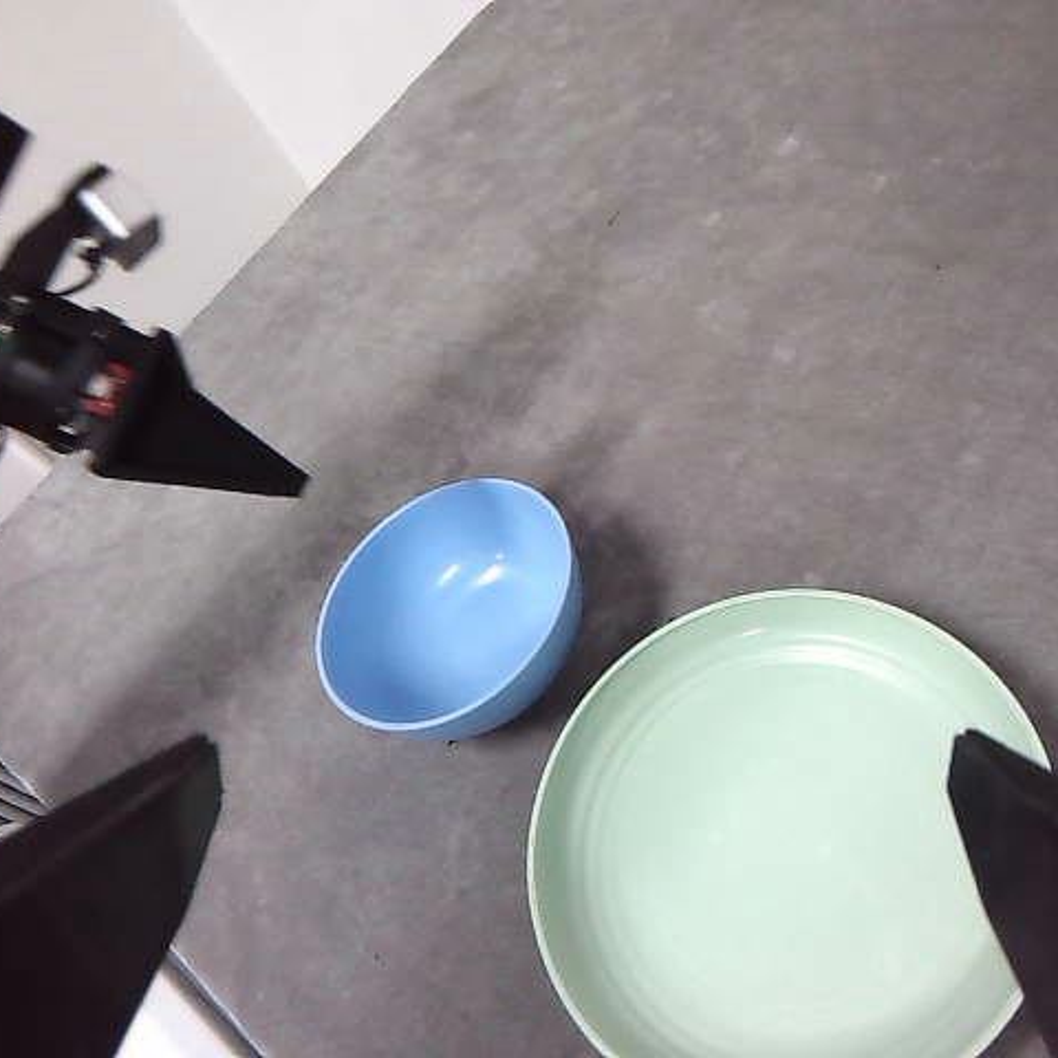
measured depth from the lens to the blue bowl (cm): 51
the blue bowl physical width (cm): 13
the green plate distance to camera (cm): 38
